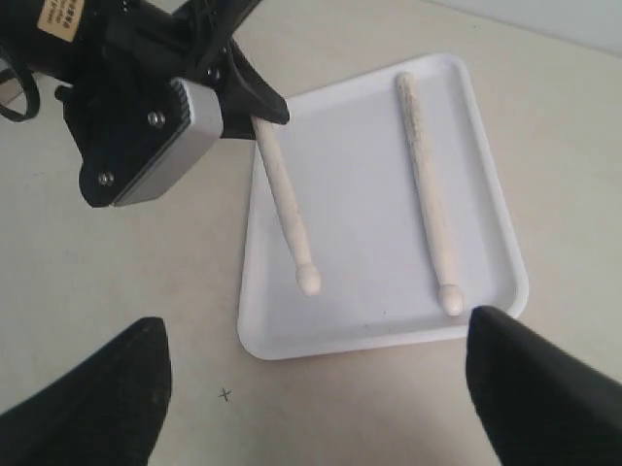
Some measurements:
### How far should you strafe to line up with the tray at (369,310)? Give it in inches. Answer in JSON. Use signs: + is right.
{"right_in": 1.7}

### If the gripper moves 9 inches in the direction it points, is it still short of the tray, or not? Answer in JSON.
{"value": false}

